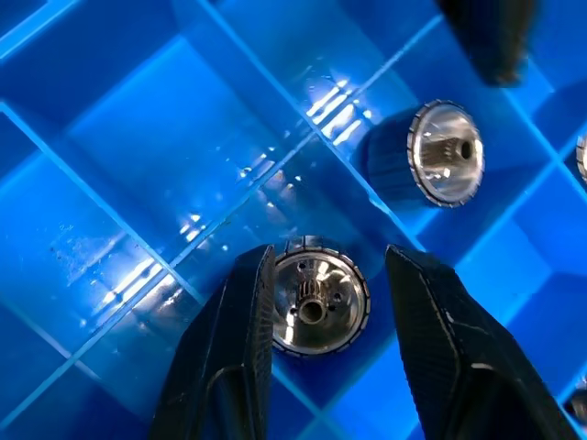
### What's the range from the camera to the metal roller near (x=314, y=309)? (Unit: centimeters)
It's 10.3 cm away.

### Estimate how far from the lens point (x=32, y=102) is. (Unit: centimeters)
The depth is 9.0 cm.

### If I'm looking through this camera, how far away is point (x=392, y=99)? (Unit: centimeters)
It's about 13.6 cm away.

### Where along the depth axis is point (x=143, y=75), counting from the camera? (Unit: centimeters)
It's 11.8 cm away.

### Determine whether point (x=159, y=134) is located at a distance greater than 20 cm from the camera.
no

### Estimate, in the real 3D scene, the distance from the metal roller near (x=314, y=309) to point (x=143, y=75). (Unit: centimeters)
They're about 9.3 cm apart.

